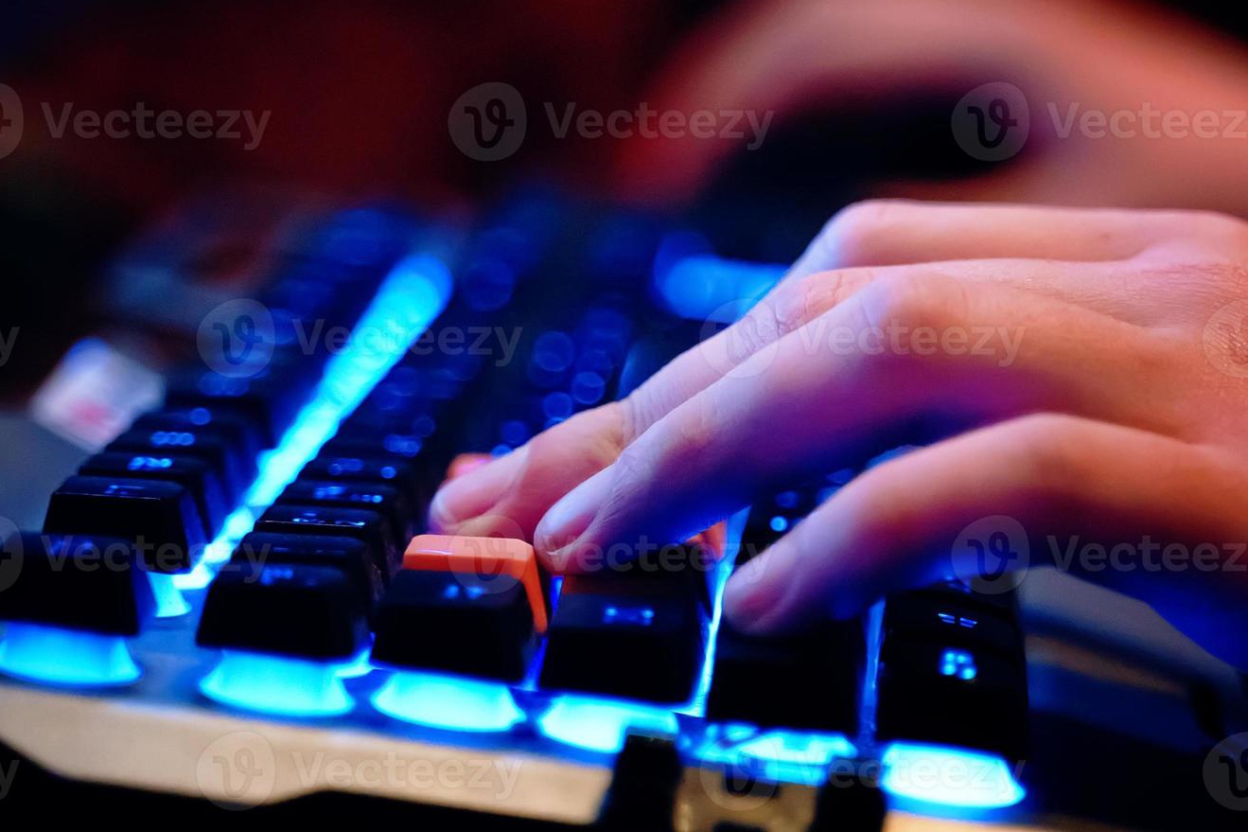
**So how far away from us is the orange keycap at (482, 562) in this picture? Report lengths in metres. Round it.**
0.17 metres

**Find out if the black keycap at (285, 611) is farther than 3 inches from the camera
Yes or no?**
Yes

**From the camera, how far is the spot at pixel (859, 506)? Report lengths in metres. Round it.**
0.17 metres

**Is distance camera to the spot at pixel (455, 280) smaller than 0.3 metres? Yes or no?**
Yes

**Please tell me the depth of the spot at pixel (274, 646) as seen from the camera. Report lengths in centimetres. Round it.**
17 centimetres

